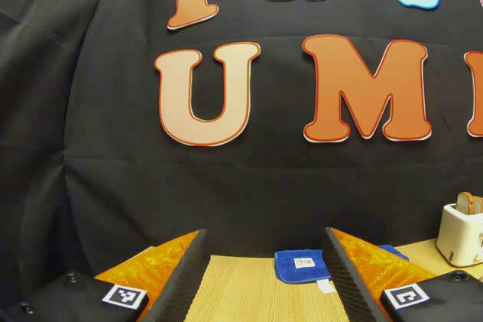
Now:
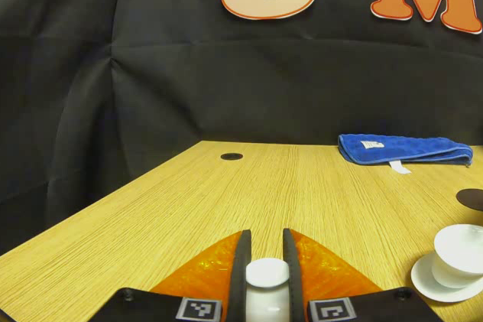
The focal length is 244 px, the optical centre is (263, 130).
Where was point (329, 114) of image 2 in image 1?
[264, 232]
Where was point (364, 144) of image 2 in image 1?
[297, 262]
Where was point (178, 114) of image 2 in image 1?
[127, 223]
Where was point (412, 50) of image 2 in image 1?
[348, 167]
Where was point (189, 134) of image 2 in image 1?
[138, 241]
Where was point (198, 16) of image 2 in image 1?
[139, 134]
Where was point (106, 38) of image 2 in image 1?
[58, 145]
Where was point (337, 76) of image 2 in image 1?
[269, 198]
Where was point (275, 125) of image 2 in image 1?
[213, 240]
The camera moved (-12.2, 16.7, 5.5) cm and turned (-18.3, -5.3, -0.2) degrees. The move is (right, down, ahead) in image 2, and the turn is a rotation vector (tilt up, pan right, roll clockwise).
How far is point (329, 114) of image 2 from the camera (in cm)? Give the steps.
In image 1: (264, 232)
Lens distortion: too large to triangulate
Depth by eye: about 67.3 cm
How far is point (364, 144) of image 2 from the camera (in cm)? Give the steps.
In image 1: (297, 262)
Lens distortion: too large to triangulate
Depth by eye: about 62.5 cm
